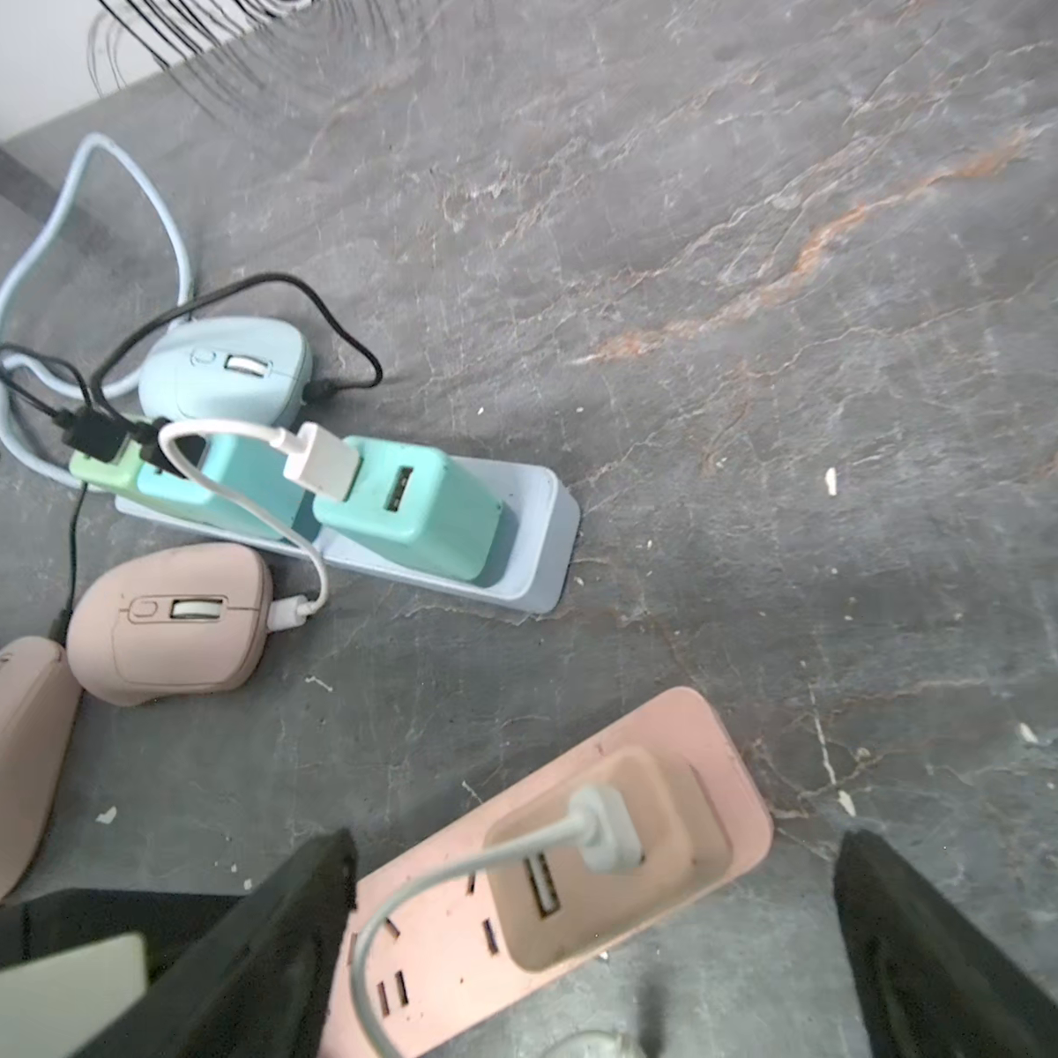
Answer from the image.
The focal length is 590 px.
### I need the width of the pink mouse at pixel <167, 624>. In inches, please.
2.3 inches

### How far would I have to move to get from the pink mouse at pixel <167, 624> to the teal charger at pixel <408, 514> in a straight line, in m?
0.151 meters

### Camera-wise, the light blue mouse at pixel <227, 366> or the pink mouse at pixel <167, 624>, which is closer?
the pink mouse

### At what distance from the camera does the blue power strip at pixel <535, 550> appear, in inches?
7.5 inches

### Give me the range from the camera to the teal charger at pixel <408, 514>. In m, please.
0.154 meters

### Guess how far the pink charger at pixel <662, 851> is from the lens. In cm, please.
10.6 centimeters

